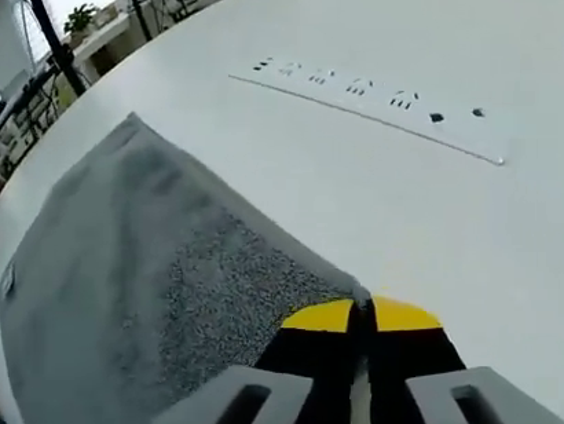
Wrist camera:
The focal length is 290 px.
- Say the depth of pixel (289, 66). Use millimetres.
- about 291 mm
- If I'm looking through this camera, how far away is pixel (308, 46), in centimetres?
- about 31.1 cm
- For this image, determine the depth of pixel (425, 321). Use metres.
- about 0.086 m
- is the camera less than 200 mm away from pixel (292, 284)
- yep
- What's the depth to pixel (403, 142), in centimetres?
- about 18.6 cm
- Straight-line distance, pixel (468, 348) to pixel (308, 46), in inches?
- about 13.5 in
